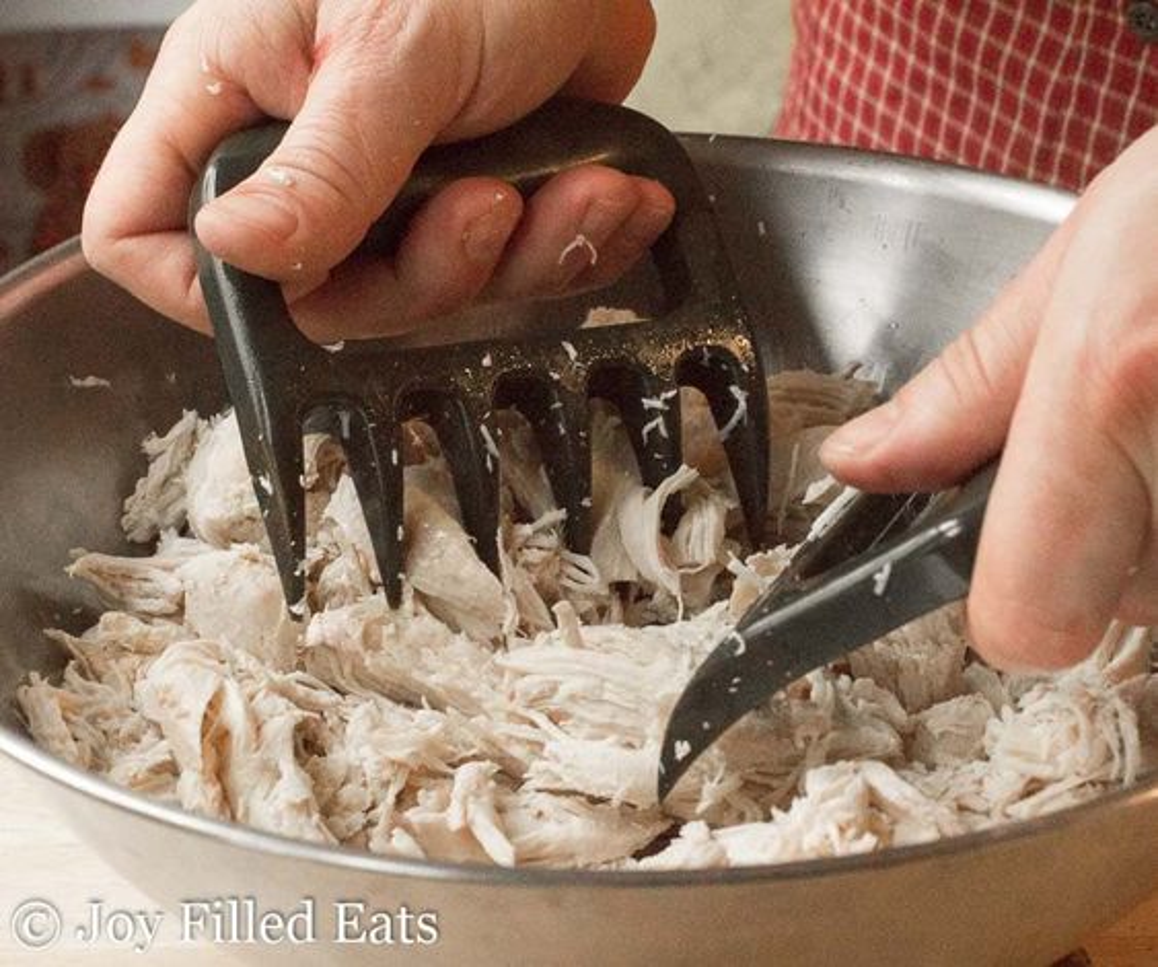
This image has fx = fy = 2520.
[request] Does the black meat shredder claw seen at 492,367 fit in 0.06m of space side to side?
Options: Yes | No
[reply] No
